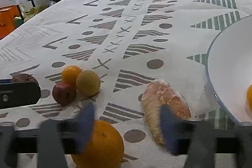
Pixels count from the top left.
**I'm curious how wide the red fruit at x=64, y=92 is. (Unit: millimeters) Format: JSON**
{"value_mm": 25}

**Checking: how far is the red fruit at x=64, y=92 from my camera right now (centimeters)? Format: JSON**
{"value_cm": 24.2}

